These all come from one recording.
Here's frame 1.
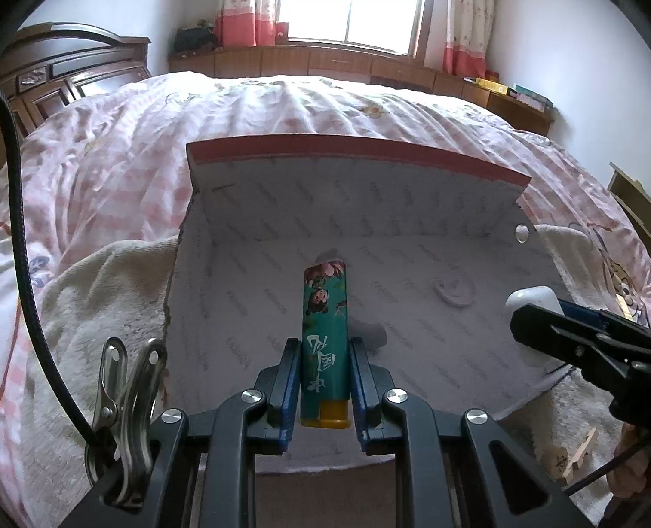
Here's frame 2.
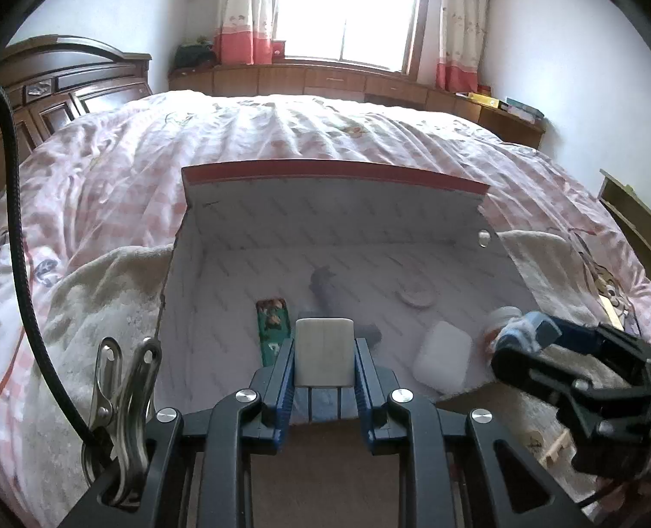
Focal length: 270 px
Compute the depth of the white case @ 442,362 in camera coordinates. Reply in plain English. About 16.6 cm.
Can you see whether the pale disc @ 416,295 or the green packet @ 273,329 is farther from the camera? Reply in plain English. Farther: the pale disc
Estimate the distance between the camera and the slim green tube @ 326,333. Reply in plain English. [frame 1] Approximately 11.3 cm.
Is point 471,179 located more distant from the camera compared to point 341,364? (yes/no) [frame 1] Yes
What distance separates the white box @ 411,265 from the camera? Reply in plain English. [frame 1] 21.1 cm.
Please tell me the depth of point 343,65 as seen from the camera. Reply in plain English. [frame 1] About 173.0 cm from the camera.
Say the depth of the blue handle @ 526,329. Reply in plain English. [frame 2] I'd estimate 10.3 cm.
